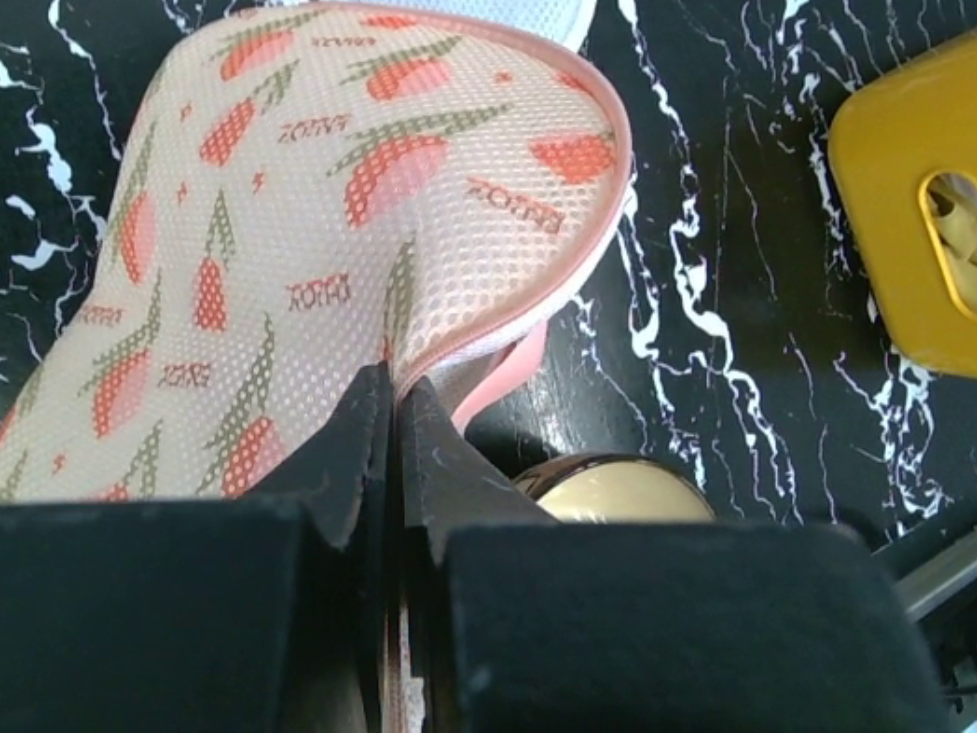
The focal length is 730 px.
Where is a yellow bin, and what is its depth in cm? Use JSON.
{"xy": [927, 122], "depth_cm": 37.2}
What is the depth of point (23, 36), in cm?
28.9
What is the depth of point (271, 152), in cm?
18.4
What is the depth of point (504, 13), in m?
0.363
